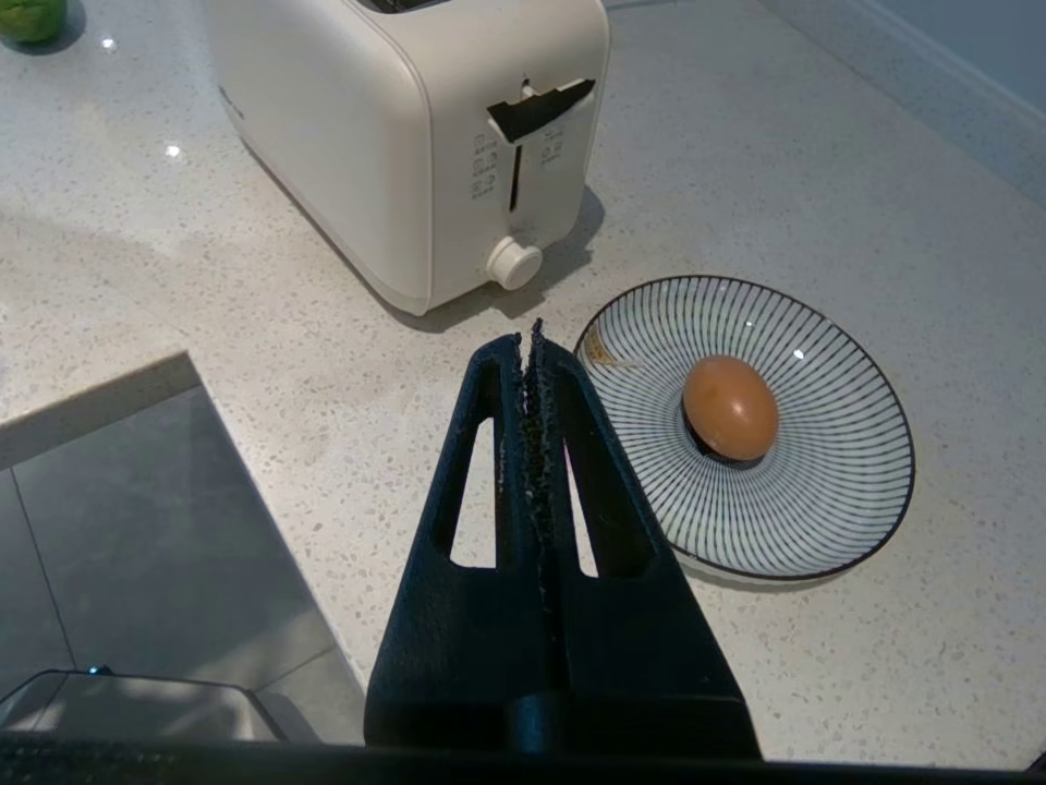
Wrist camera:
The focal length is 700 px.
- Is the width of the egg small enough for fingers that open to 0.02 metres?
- No
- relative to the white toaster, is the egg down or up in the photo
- Down
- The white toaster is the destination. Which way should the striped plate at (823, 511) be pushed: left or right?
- Left
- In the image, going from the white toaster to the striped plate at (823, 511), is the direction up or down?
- Down
